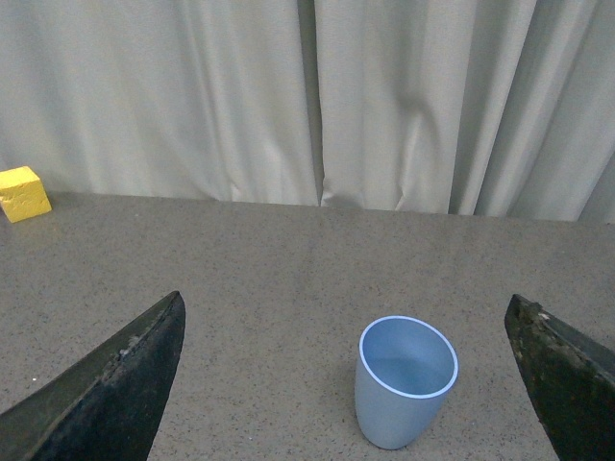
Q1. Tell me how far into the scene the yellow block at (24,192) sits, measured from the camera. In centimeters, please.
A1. 60.1 centimeters

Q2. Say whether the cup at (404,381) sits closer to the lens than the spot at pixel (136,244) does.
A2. yes

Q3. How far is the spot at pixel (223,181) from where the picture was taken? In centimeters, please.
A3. 68.1 centimeters

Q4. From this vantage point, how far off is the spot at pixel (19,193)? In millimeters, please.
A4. 598 millimeters

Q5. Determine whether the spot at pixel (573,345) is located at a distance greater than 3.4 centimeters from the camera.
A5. yes

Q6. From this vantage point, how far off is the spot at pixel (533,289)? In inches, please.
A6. 21.7 inches

